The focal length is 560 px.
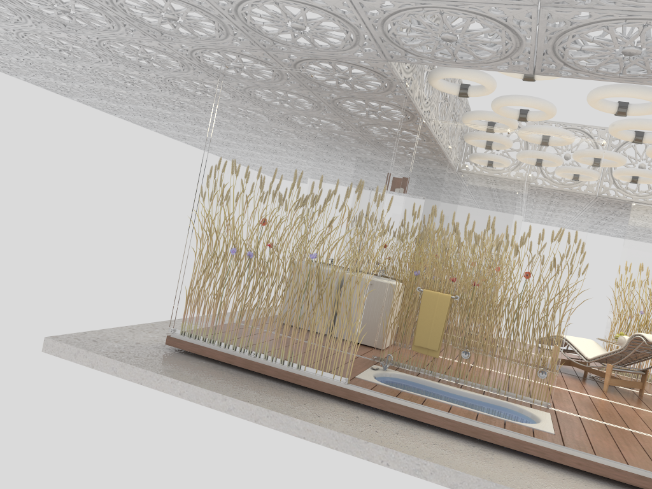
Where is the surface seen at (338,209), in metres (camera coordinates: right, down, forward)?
(0.11, -0.30, 4.86)

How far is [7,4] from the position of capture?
18.0ft

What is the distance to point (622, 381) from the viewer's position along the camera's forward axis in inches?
275

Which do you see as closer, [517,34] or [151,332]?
[517,34]

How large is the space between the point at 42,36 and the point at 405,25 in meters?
4.66

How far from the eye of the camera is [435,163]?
19.2 feet

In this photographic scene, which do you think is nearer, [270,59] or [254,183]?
[254,183]

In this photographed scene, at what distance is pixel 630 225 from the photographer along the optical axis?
338 inches

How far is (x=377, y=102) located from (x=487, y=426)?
2770 millimetres

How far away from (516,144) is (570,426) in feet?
8.79

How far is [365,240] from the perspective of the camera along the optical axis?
477cm

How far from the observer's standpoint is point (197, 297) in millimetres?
5264

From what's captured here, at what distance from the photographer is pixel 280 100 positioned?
200 inches

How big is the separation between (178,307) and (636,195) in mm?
8218

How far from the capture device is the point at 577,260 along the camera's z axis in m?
5.38

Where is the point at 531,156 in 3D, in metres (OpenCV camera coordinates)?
(2.03, -0.87, 5.55)

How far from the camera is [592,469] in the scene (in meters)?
4.15

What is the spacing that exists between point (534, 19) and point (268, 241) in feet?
9.01

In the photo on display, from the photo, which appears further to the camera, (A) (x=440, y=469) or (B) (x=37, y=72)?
(B) (x=37, y=72)

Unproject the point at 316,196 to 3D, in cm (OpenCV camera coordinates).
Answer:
(-9, -42, 493)

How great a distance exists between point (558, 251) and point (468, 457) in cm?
233

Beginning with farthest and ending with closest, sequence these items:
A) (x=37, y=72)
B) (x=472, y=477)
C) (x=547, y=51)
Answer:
(x=37, y=72) → (x=547, y=51) → (x=472, y=477)

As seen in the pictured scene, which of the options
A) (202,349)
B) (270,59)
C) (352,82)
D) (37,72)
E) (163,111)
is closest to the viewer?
(352,82)
